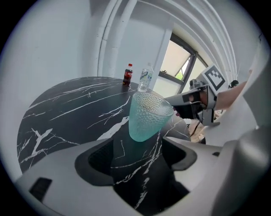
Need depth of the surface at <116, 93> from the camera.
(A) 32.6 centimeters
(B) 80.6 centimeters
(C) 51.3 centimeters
A
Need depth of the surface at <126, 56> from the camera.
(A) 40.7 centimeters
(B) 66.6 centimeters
B
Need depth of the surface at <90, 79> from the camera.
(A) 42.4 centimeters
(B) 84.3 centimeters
A
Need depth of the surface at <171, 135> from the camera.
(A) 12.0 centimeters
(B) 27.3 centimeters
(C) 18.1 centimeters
C
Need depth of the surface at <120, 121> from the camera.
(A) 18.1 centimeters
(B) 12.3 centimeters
A
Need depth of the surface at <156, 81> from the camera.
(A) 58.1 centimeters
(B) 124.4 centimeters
B
